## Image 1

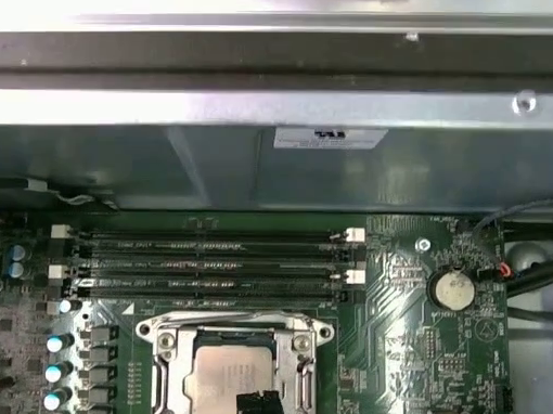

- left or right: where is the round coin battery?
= right
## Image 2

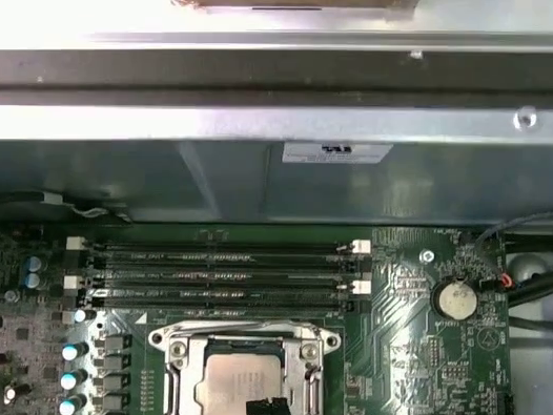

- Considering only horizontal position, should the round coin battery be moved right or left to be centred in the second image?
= left
